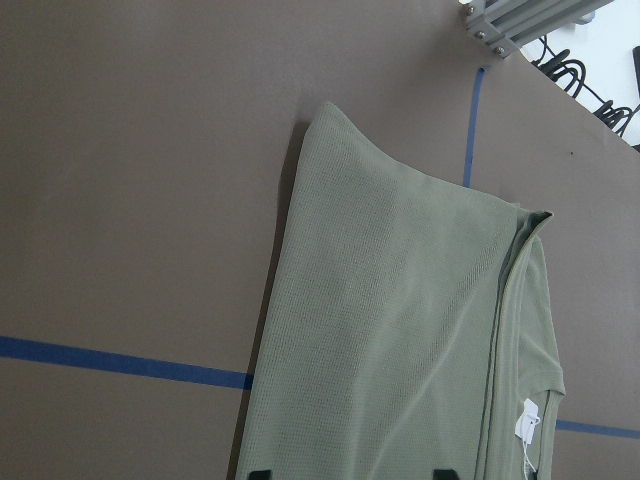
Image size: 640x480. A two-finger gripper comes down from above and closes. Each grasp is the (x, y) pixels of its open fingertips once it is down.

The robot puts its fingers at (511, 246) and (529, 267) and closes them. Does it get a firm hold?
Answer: No

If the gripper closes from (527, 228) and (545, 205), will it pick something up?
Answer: No

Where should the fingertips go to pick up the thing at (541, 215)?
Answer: [[524, 222], [539, 238]]

